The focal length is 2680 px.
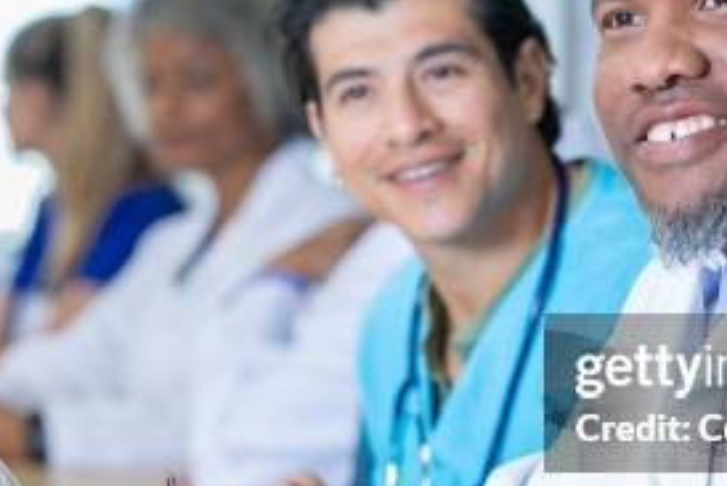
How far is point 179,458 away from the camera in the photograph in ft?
12.5

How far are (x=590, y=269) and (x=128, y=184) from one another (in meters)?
2.47

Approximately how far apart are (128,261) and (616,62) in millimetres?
2758

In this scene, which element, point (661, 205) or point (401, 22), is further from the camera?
point (401, 22)

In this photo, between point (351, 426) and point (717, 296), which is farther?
point (351, 426)

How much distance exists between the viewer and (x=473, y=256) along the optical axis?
2650 mm

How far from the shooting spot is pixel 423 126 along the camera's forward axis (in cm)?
263

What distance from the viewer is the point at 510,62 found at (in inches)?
105

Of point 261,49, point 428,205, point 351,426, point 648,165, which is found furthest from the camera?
point 261,49

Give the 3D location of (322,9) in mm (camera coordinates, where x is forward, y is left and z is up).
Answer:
(2694, 41, 235)

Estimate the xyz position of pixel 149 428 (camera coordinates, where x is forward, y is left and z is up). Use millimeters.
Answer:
(3775, 300, -261)

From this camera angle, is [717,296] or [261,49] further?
[261,49]

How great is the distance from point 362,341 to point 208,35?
139 cm

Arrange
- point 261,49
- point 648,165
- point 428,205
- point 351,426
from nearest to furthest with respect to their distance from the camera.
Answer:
point 648,165 < point 428,205 < point 351,426 < point 261,49

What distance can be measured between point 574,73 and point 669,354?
6.28m

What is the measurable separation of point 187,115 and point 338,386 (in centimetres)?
96

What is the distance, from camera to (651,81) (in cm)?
195

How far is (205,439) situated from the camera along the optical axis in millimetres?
3363

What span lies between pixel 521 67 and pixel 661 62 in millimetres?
746

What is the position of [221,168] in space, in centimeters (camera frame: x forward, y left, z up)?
(410, 22, 11)

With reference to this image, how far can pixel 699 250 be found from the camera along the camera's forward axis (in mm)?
1970

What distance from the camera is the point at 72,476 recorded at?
143 inches

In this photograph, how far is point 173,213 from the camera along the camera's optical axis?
470 centimetres
